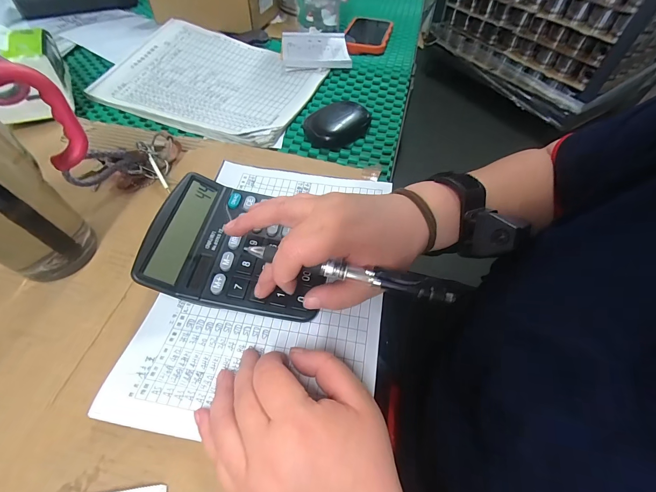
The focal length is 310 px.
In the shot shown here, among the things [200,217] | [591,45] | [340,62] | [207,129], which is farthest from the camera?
[591,45]

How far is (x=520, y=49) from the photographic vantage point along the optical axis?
78.19 inches

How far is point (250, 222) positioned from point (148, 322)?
119 mm

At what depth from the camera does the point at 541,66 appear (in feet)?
6.187

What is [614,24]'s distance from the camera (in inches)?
59.87

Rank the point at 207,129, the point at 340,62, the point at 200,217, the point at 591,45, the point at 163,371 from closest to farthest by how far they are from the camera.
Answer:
the point at 163,371
the point at 200,217
the point at 207,129
the point at 340,62
the point at 591,45

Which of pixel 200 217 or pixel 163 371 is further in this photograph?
pixel 200 217

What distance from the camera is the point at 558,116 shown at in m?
1.801

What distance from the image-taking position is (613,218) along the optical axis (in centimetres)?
19.0

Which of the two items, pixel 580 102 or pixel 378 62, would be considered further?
pixel 580 102

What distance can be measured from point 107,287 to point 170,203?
0.322 ft

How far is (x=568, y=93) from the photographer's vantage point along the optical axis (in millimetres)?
1755

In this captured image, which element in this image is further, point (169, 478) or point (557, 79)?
point (557, 79)

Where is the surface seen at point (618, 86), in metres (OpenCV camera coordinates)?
(1.680, -0.926, 1.815)

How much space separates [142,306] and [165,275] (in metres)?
0.048

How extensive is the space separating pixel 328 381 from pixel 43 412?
210 millimetres

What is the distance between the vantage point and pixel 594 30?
163.1cm

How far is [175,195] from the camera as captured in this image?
273 millimetres

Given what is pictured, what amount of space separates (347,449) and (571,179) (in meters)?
0.267

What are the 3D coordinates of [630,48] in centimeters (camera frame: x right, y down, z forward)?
(145.1, -94.9, 150.1)

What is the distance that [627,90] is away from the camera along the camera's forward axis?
1.909 meters

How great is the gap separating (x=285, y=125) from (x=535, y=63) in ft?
7.278

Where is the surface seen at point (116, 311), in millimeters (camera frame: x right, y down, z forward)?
(-181, 56, 268)
